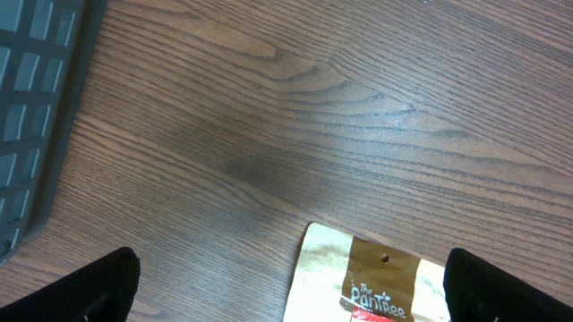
I need the approach-axis distance from the fingertips to the packet. Give it in cm. -> 11.8
The gripper must shift which way to line up with the packet, left or right? -> right
